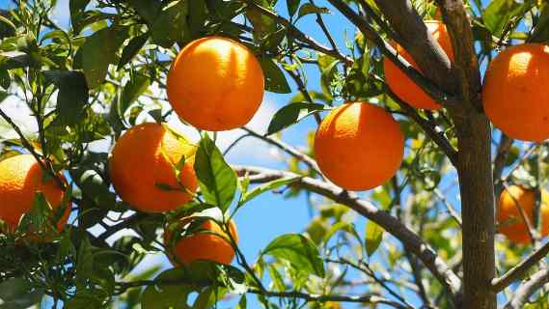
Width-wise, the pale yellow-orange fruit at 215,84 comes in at 7 centimeters.
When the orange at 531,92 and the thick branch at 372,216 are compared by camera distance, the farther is the thick branch.
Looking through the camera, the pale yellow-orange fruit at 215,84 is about 95 centimeters away.
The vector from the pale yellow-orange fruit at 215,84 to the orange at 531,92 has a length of 24 centimeters.
